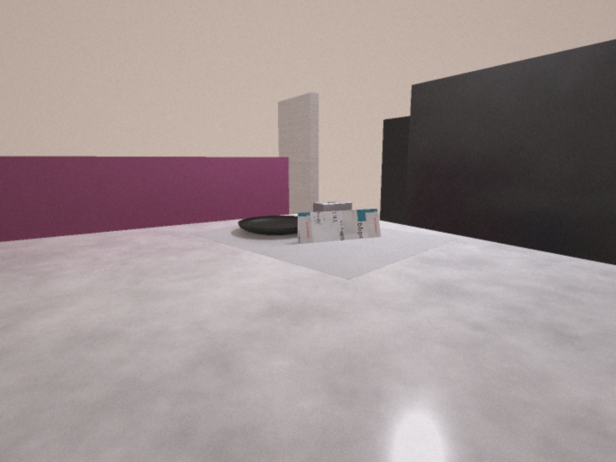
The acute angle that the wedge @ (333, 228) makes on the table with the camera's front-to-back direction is 70 deg.
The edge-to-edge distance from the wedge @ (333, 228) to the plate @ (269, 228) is 0.03 metres.
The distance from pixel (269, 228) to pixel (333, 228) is 0.15 metres.
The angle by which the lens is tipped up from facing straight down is 79 deg.
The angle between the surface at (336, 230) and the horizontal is 73 deg.
